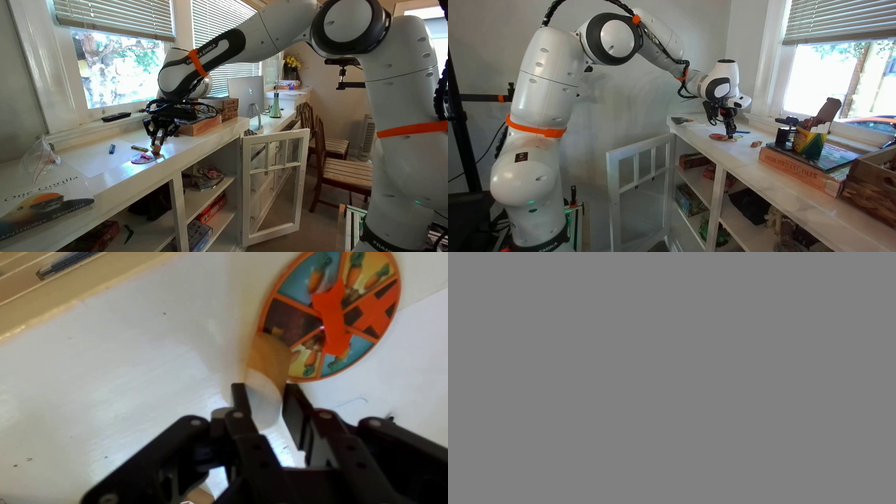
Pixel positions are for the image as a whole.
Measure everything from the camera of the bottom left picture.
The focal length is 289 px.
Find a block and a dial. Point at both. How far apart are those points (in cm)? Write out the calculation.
Block: at (269, 361), depth ≈ 16.6 cm
Dial: at (295, 319), depth ≈ 17.6 cm
Difference across the image ≈ 3.2 cm
Depth difference = 17.6 - 16.6 = 1.0 cm
Distance = sqrt(difference across the image^2 + depth difference^2) = sqrt(3.2^2 + 1.0^2) = 3.4 cm
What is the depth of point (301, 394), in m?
0.153
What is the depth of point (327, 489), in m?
0.087
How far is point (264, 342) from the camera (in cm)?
16.9
